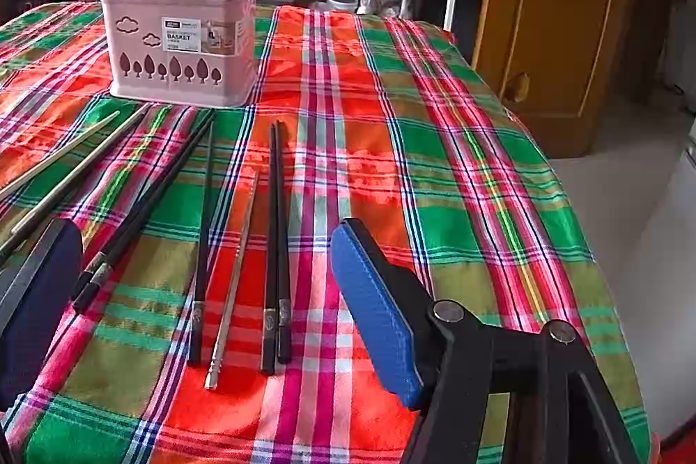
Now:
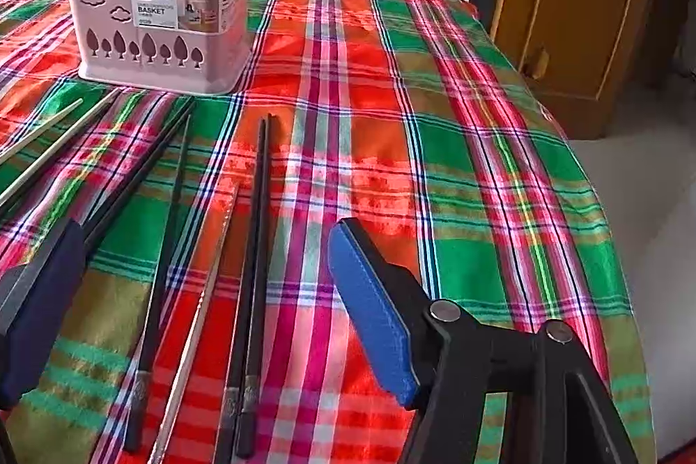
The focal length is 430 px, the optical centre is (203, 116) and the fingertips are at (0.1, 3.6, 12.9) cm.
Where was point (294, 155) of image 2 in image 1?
[300, 150]
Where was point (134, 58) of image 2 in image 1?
[162, 78]
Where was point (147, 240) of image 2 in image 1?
[189, 213]
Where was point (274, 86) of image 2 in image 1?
[279, 100]
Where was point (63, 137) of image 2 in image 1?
[107, 140]
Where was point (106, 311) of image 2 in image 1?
[162, 263]
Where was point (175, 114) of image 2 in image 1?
[200, 122]
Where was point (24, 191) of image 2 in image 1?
[78, 181]
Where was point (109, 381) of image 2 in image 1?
[169, 313]
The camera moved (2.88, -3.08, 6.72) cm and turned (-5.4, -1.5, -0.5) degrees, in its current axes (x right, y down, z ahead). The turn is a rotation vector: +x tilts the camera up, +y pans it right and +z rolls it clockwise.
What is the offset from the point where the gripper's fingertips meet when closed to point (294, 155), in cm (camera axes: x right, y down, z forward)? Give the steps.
In image 1: (300, 150)
Lens distortion: small
With the camera's turn undone = (300, 150) rotated by (5.4, 1.5, 0.5) degrees = (311, 110)
Shift in y = 110 - 155 = -45 px
Pixels from centre = 110 - 116 = -6 px
Depth = (focal length * move down - pixels from centre * move ahead) / shift = (430 * (-3.08) - (-6) * 6.72) / (-45) = (-1324.4 - (-40.32)) / (-45) = -1284.08 / (-45) = 28.5 cm
Right of the camera = (x - centre x) * depth / focal length = (294 - 203) * 28.5 / 430 = 6.0 cm
Down from the camera = (y - centre y) * depth / focal length = (155 - 116) * 28.5 / 430 = 2.6 cm
From the fingertips = (right, down, depth) - fingertips = (6.0, 2.6, 28.5) - (0.1, 3.6, 12.9) = (5.9, -1.0, 15.6) cm
If I closed now, would that point be between the fingertips? no
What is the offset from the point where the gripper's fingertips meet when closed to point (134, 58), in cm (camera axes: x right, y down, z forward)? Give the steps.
In image 1: (162, 78)
Lens distortion: small
With the camera's turn undone = (162, 78) rotated by (5.4, 1.5, 0.5) degrees = (173, 37)
Shift in x = 173 - 134 = 39 px
Pixels from centre = 173 - 203 = -30 px
Depth = (focal length * move right - pixels from centre * move ahead) / shift = (430 * 2.88 - (-30) * 6.72) / 39 = (1238.4 - (-201.6)) / 39 = 1440 / 39 = 36.9 cm
Right of the camera = (x - centre x) * depth / focal length = (134 - 203) * 36.9 / 430 = -5.9 cm
Down from the camera = (y - centre y) * depth / focal length = (58 - 116) * 36.9 / 430 = -5.0 cm
From the fingertips = (right, down, depth) - fingertips = (-5.9, -5.0, 36.9) - (0.1, 3.6, 12.9) = (-6.0, -8.6, 24.0) cm
If I closed now, would that point be between the fingertips? no
